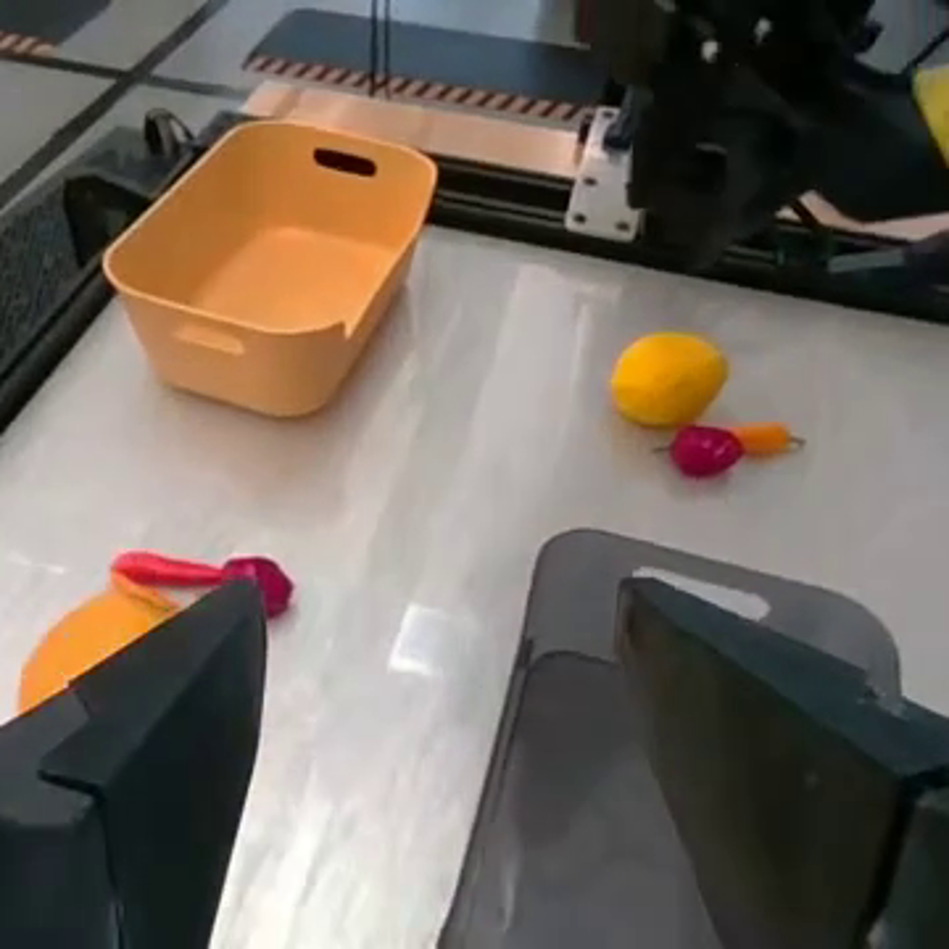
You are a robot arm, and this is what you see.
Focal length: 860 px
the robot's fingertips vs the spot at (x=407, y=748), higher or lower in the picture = Higher.
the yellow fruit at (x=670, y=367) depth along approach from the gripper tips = 38.3 cm.
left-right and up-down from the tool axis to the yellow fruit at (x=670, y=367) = Right by 16.2 cm / down by 4.8 cm.
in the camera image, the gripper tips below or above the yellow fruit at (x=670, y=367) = Below.
